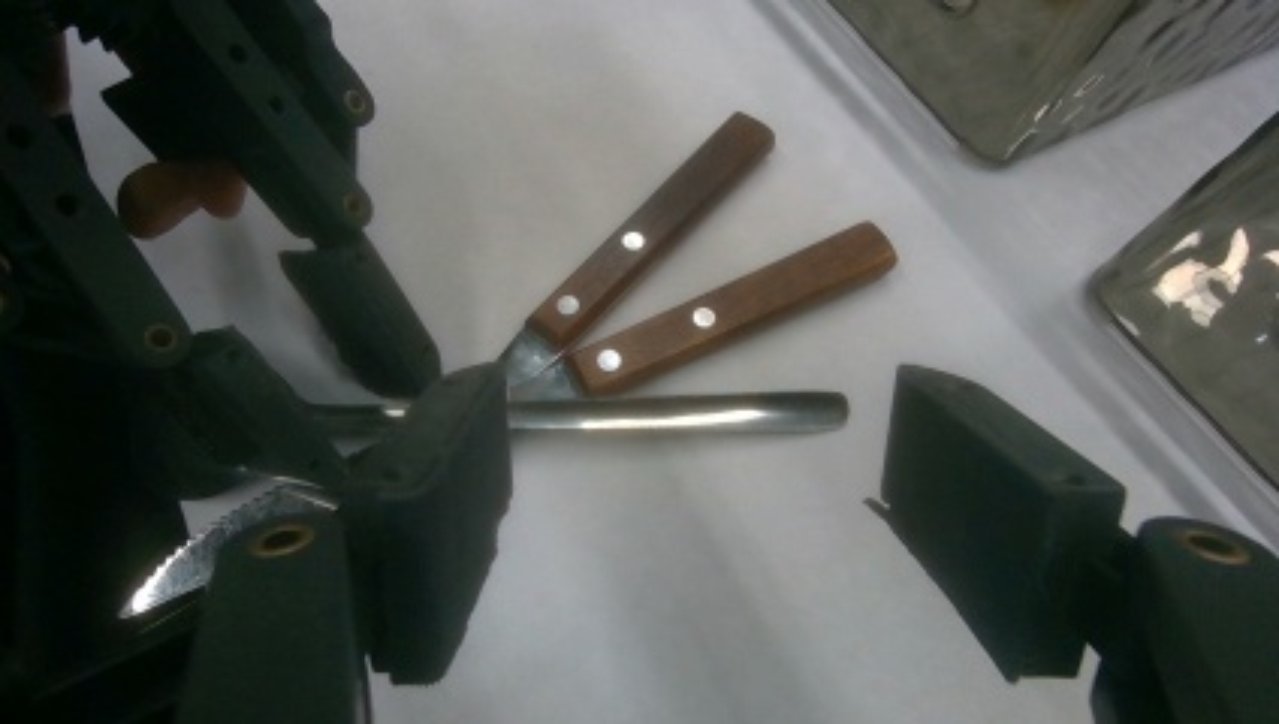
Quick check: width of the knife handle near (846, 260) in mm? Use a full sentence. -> In reality, the knife handle near (846, 260) is 13 mm wide.
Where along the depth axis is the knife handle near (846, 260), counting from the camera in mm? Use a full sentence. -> The knife handle near (846, 260) is at a depth of 181 mm.
